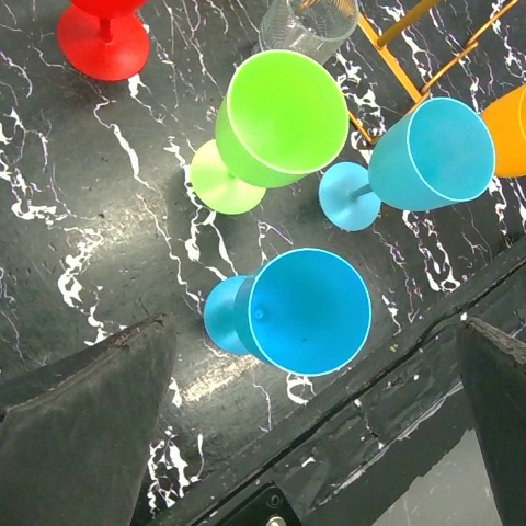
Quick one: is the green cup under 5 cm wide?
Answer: No
